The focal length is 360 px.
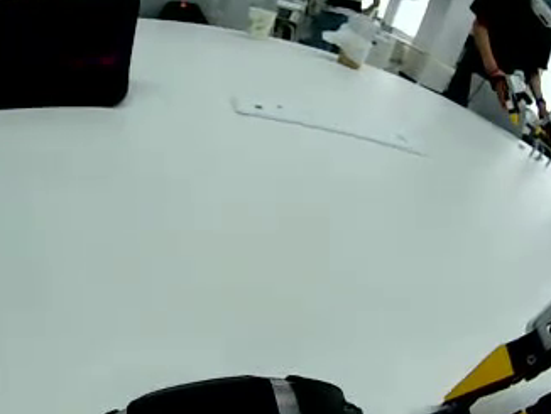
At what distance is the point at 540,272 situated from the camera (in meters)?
0.391

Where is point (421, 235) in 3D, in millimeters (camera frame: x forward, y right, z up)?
(337, 147, -25)

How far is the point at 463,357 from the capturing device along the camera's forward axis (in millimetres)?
226

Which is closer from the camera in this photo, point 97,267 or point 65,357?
point 65,357

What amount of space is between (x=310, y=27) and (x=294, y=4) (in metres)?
0.639

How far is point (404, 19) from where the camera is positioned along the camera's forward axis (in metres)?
5.452

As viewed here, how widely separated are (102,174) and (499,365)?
0.313 meters

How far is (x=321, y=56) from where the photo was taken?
949mm

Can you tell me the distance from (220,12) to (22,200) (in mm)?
959

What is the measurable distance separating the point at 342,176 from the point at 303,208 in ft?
0.303

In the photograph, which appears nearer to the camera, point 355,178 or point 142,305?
point 142,305

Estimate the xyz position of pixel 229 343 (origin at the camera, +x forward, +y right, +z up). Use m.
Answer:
(0.184, -0.025, -0.075)

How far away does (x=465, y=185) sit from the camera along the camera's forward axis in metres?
0.516

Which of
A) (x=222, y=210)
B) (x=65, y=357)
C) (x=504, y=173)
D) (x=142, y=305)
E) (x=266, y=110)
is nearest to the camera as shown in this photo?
(x=65, y=357)

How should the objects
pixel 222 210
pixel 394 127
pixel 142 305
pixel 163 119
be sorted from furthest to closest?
pixel 394 127 > pixel 163 119 > pixel 222 210 > pixel 142 305

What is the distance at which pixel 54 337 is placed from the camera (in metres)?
0.152

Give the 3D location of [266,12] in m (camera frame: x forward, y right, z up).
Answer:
(0.828, -0.012, 0.506)

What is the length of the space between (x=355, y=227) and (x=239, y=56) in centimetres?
51.0

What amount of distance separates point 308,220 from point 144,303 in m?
0.154

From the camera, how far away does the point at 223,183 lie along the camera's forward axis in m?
0.302

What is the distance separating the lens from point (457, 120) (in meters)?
0.934

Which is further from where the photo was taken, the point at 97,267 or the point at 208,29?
the point at 208,29

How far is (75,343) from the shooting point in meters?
0.153
